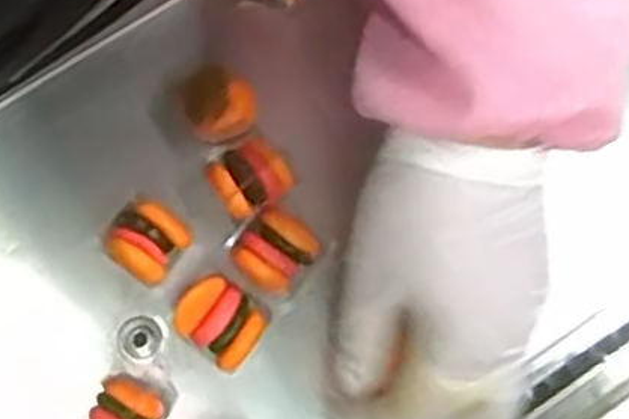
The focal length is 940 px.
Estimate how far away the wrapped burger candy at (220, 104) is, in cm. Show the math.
Endpoints: (199, 68), (239, 137)
Actual size: about 3.6 cm
Size in pixels = sqrt((239 - 199)^2 + (137 - 68)^2) = 80 px
Distance from the camera = focal length * actual size / size in pixels = 940 * 3.6 / 80 = 42.3 cm
